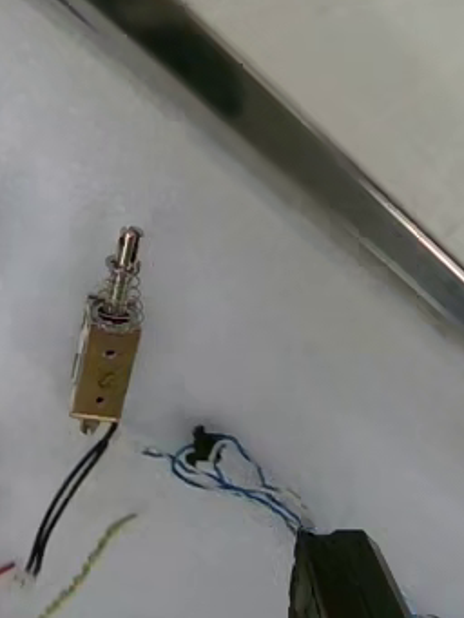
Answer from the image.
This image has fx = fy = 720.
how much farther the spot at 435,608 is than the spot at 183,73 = 155 mm.
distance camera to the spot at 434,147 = 193 mm.
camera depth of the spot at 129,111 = 165 mm.
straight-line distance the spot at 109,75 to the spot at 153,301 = 63 mm.
